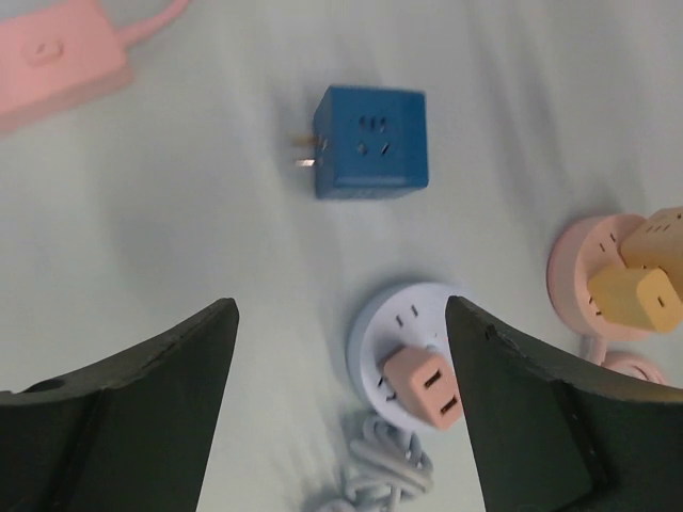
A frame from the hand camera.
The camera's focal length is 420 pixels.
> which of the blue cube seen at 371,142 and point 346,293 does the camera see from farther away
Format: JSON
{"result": "point 346,293"}
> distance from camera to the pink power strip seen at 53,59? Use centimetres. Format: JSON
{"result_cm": 22.6}
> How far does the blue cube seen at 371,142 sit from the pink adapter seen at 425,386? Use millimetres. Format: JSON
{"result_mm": 142}
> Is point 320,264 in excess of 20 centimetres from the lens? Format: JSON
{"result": true}
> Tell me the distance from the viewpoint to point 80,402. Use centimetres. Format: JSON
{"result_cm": 6.4}
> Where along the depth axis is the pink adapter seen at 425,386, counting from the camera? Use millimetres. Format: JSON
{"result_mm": 233}
